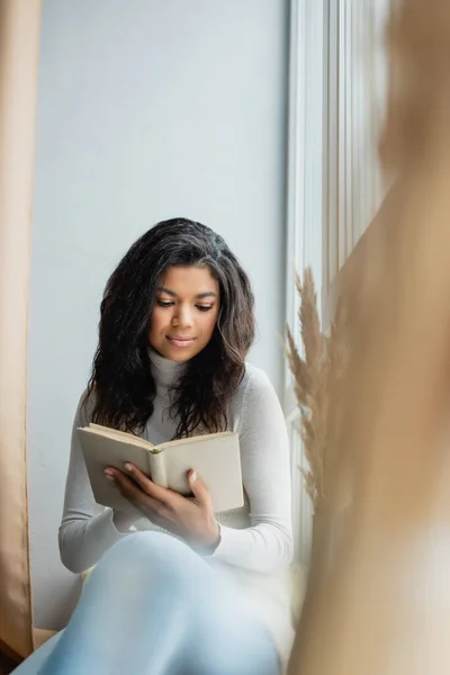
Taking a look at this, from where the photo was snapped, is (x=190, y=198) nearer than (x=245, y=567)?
No

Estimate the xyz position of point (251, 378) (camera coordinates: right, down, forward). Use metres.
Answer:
(0.04, 0.06, 1.01)

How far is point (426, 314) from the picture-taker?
0.28 meters

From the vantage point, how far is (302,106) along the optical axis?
1.09 metres

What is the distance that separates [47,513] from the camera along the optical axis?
1.11m

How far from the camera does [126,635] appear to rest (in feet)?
2.50

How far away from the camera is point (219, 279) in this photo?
1014 millimetres

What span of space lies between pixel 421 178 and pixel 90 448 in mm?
707

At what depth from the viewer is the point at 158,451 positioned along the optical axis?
2.65ft

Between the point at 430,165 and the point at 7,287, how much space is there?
91cm

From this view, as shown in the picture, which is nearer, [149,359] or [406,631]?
[406,631]

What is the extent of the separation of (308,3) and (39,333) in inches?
27.7

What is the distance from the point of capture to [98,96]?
3.85 feet

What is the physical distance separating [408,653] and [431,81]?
23 cm

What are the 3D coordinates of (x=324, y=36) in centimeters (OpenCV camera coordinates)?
(14, -41, 92)

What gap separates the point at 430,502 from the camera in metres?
0.27

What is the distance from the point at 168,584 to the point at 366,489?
21.9 inches

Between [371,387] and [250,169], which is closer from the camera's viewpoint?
[371,387]

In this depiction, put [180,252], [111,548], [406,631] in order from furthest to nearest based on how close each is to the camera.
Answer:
[180,252] > [111,548] > [406,631]

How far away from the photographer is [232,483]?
86cm

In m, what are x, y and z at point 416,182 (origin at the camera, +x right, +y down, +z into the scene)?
(0.08, -0.06, 0.28)

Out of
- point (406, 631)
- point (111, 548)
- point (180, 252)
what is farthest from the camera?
point (180, 252)

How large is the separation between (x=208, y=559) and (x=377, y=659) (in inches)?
26.8
